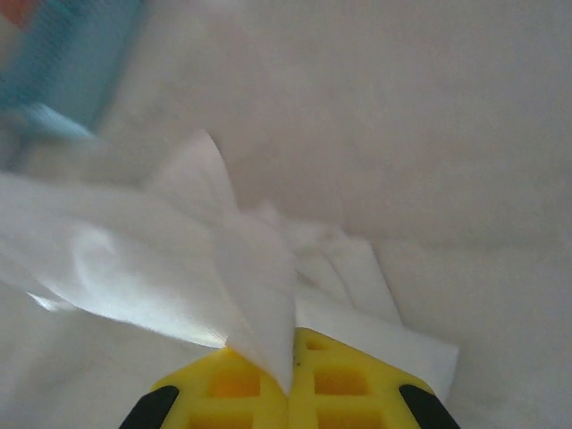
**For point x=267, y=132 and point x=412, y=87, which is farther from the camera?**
point x=267, y=132

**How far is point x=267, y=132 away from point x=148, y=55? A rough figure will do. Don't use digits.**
thirty-one centimetres

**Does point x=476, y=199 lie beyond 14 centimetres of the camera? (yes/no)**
yes

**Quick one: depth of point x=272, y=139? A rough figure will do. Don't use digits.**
forty centimetres

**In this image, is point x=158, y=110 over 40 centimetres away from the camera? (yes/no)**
yes

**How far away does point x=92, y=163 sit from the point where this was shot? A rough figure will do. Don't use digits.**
fifty-four centimetres

